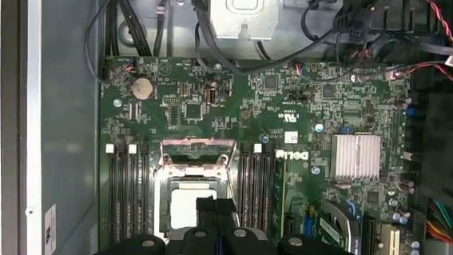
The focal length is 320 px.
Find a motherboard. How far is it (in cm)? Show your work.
Pixel: (304, 152)
Opposite edges: (100, 146), (405, 172)
Size in pixels = sqrt((405 - 100)^2 + (172 - 146)^2) = 306 px
True size: about 31.1 cm
Depth = focal length * true size / size in pixels = 320 * 31.1 / 306 = 32.5 cm
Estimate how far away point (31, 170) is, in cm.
15.3
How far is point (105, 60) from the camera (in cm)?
30.2
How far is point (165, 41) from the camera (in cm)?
31.9
